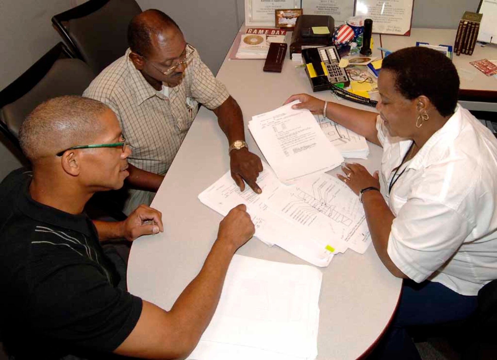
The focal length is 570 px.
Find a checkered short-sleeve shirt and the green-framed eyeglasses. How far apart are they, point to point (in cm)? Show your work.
Checkered short-sleeve shirt: pixel (154, 108), depth ≈ 152.5 cm
Green-framed eyeglasses: pixel (96, 146), depth ≈ 112.7 cm
Difference across the image ≈ 13.4 cm
Depth difference = 152.5 - 112.7 = 39.8 cm
Straight-line distance = √(difference across the image² + depth difference²) = √(13.4² + 39.8²) = 42.0 cm
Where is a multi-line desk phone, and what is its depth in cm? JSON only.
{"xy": [329, 73], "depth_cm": 166.6}
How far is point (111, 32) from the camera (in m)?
1.778
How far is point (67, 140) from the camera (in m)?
1.095
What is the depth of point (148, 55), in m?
1.389
